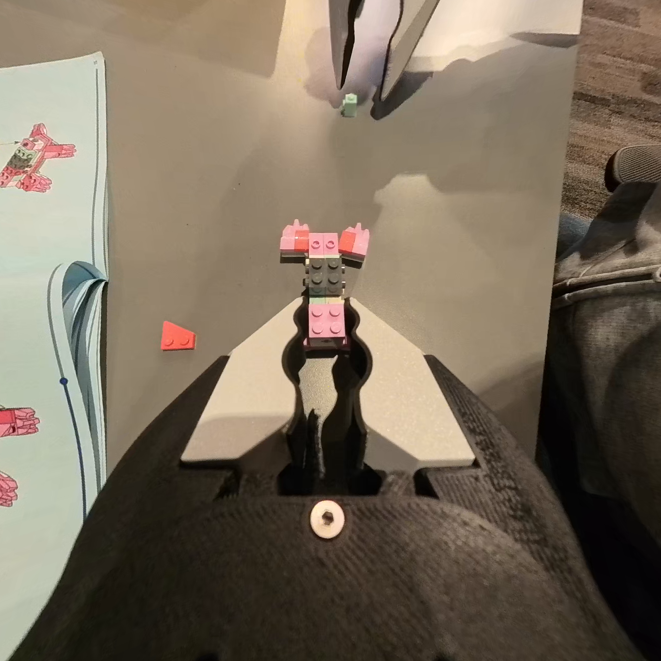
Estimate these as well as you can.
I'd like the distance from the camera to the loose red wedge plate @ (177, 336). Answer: Approximately 14.7 cm
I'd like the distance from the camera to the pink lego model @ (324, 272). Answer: Approximately 13.4 cm
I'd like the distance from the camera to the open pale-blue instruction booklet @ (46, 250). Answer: Approximately 15.9 cm
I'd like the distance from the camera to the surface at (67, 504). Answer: Approximately 12.2 cm
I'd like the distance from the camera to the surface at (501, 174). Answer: Approximately 19.4 cm
